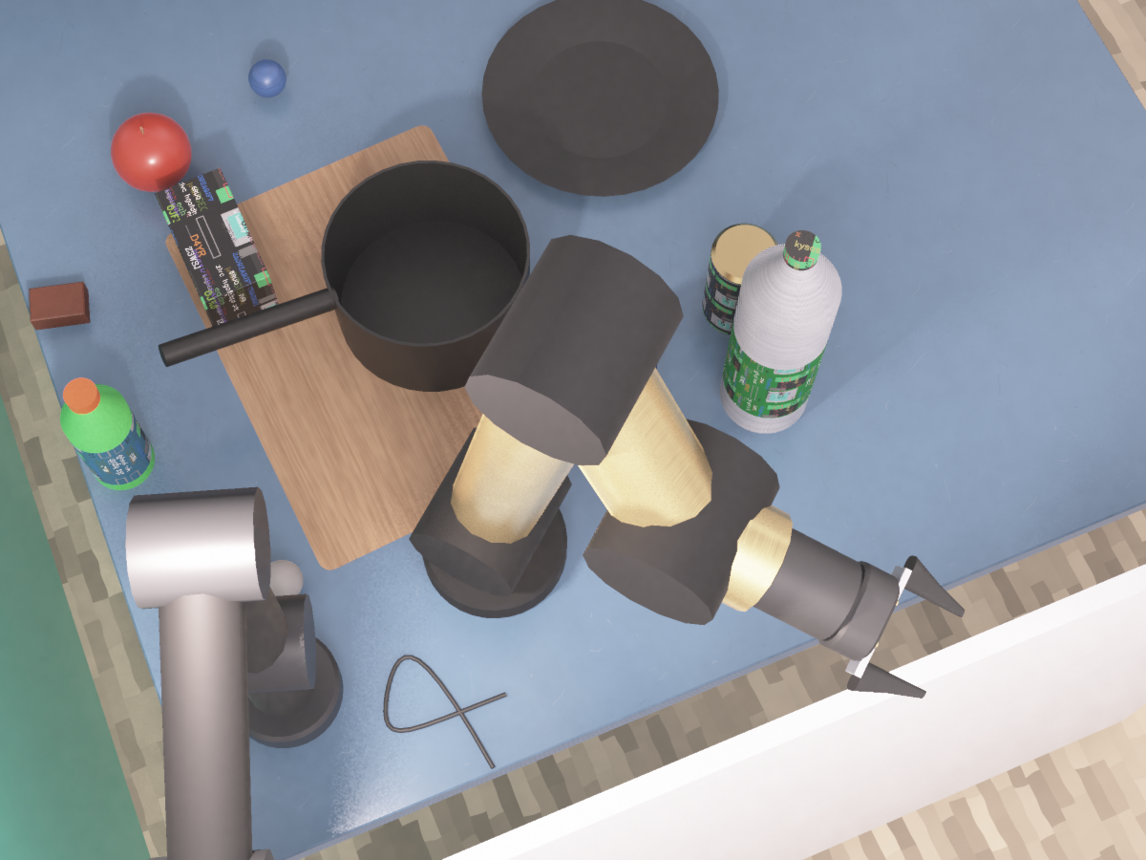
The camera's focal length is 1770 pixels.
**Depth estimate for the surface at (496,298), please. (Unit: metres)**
1.8 m

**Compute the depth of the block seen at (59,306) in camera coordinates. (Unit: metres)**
1.8 m

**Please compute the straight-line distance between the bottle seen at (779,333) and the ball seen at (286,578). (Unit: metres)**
0.5 m

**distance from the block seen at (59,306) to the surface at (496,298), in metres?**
0.4 m

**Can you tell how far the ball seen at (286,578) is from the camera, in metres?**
1.7 m

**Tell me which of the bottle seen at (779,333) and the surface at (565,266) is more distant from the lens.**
The bottle seen at (779,333)

